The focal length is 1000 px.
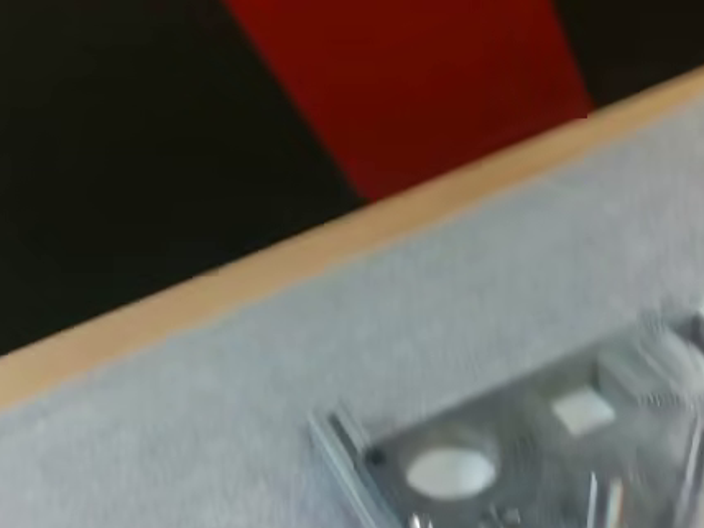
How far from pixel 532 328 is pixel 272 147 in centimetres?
48.2

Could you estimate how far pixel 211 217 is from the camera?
3.401ft

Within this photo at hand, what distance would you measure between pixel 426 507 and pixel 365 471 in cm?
3.7

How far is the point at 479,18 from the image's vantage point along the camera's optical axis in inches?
41.43

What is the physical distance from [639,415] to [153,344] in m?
0.31

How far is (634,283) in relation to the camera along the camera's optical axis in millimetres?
627

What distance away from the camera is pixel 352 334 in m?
0.62

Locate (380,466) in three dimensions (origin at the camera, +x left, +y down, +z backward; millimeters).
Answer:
(-14, 97, -474)

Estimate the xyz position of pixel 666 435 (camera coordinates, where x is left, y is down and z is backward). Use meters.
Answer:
(-0.149, 0.081, -0.467)

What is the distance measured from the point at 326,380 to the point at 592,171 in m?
0.27

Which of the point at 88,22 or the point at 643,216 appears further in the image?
the point at 88,22

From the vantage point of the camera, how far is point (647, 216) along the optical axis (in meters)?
0.68

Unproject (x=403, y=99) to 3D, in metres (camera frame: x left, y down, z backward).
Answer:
(-0.055, -0.173, -1.067)

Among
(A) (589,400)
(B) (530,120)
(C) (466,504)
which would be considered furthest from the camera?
(B) (530,120)

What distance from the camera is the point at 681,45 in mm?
1222

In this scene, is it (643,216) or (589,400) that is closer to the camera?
(589,400)

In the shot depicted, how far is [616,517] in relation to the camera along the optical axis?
0.42 meters

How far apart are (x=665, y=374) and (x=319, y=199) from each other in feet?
2.10

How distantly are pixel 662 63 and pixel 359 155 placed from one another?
0.41 meters

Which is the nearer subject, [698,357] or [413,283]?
[698,357]

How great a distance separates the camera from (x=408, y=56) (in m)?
1.04

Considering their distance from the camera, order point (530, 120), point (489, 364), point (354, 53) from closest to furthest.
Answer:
1. point (489, 364)
2. point (354, 53)
3. point (530, 120)

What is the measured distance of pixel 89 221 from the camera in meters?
0.97
